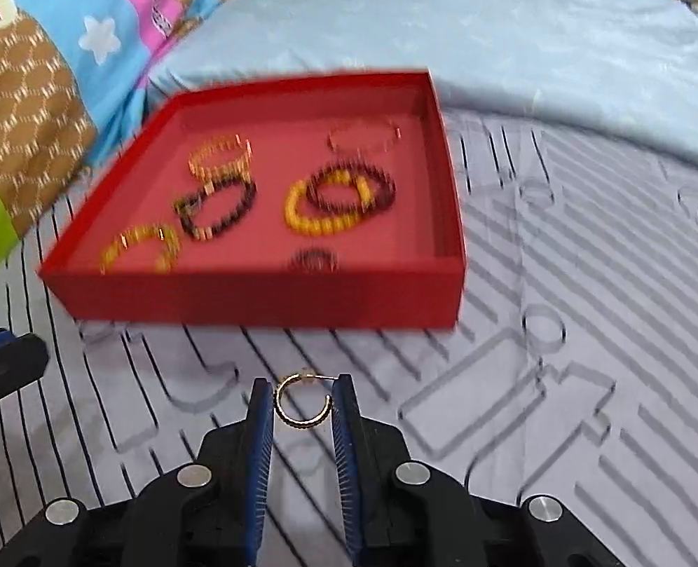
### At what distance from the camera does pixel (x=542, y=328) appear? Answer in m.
0.216m

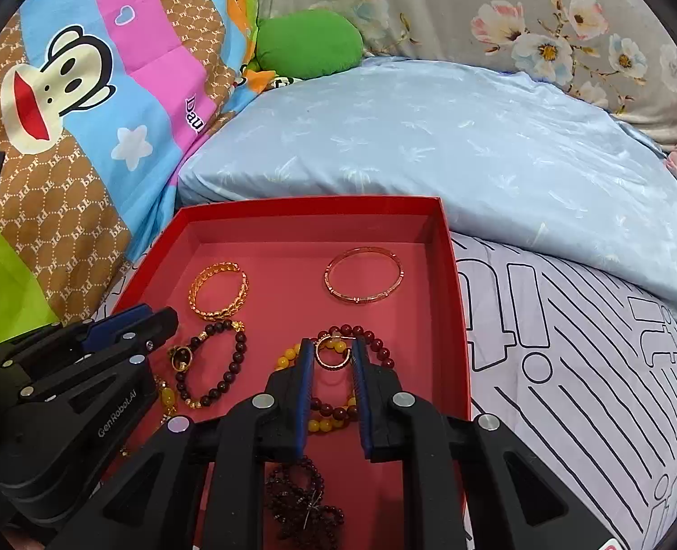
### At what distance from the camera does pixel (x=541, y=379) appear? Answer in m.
0.142m

